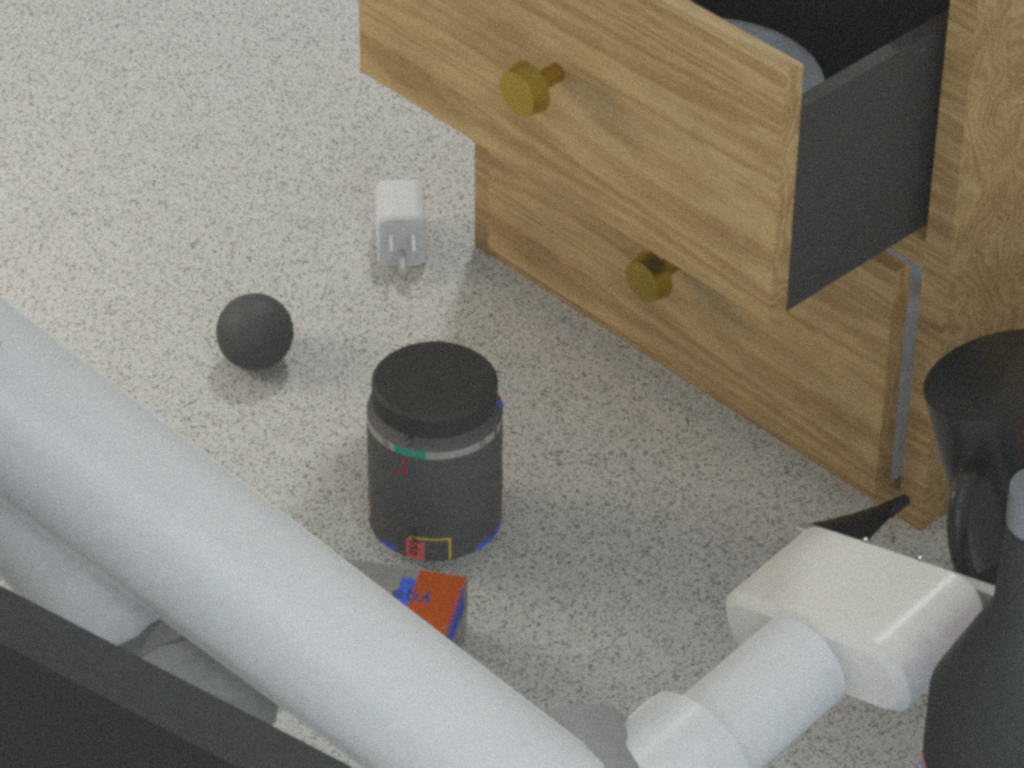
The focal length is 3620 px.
Going straight from the mug at (978, 441) to the ball at (254, 331) covers 0.46 m.
The distance from the camera to pixel (1012, 250) is 1.82 m.
The distance of pixel (436, 361) from the jar at (434, 451) is about 0.05 m.
